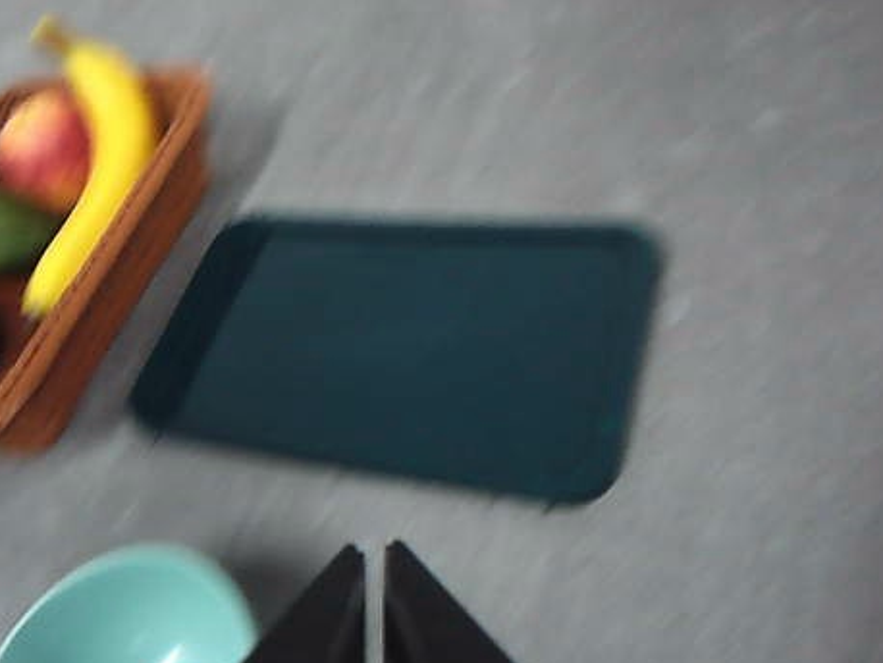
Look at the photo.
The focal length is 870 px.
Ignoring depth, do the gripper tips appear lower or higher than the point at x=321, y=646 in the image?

higher

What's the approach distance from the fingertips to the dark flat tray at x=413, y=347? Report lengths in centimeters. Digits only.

31.4

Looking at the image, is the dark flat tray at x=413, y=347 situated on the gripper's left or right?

right

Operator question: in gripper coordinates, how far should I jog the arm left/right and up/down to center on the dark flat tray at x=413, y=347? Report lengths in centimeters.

2.2 right and 8.1 down

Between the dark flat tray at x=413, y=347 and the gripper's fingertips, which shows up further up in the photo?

the dark flat tray at x=413, y=347

